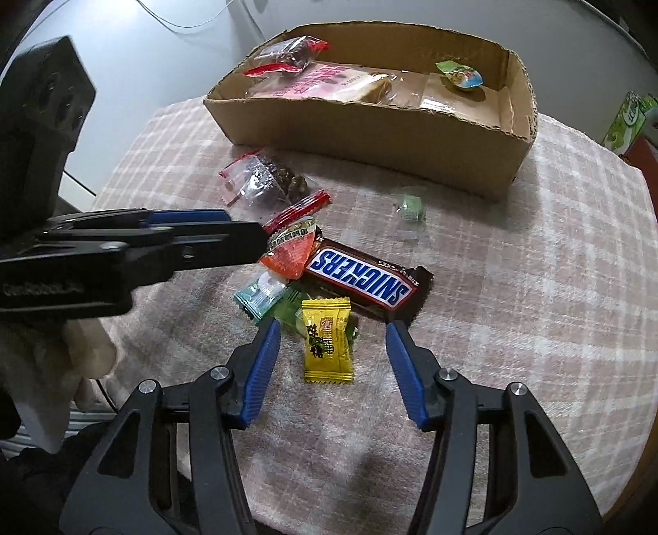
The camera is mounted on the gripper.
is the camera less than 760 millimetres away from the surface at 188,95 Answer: Yes.
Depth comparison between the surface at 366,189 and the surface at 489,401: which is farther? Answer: surface at 366,189
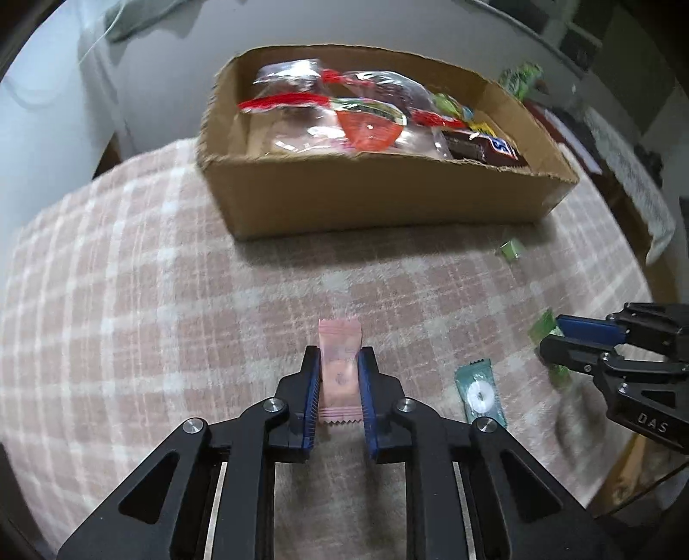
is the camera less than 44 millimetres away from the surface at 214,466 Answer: No.
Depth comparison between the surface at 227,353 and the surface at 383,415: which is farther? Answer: surface at 227,353
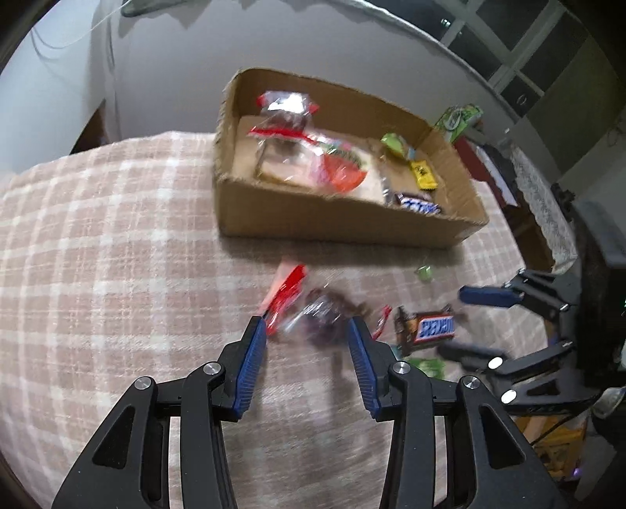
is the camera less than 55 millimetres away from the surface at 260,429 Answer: No.
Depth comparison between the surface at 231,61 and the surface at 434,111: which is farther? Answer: surface at 434,111
